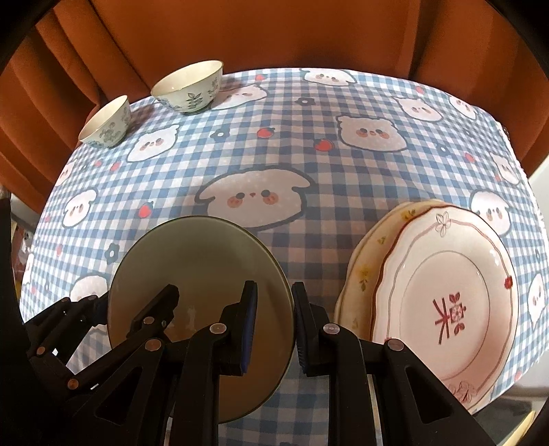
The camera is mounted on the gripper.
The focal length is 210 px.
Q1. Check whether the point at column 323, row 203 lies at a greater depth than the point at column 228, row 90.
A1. No

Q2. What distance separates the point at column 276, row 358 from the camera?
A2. 3.8 inches

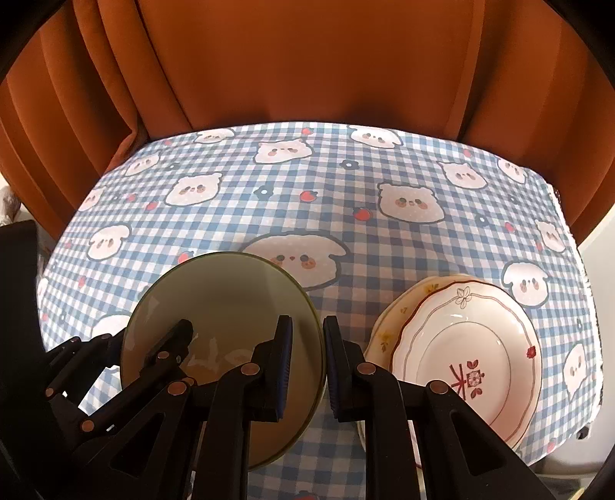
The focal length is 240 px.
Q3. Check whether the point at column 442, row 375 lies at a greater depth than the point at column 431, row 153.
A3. No

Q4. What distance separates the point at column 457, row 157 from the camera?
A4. 14.6 inches

